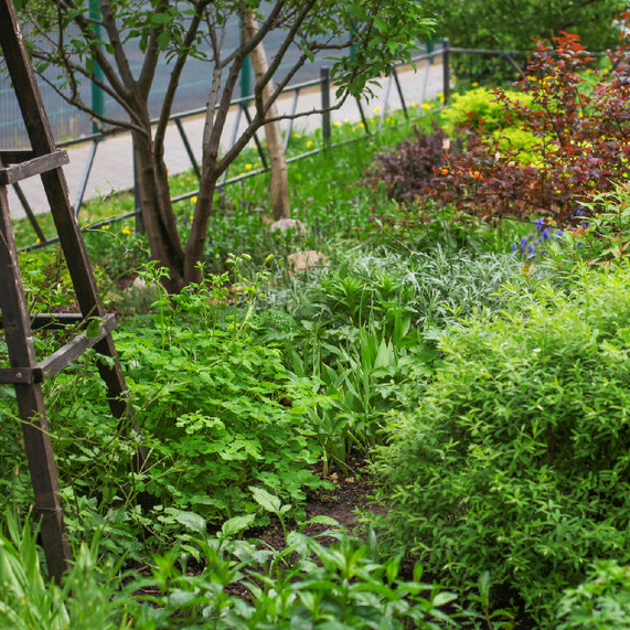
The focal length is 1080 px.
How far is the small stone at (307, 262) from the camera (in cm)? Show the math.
Edge pixels: (288, 263), (325, 255)
True span ≈ 22.5 cm
Apparent span = √((325 − 288)² + (263 − 255)²) = 38 px
Depth = focal length × true span / apparent span = 1080 × 22.5 / 38 = 639.5 cm
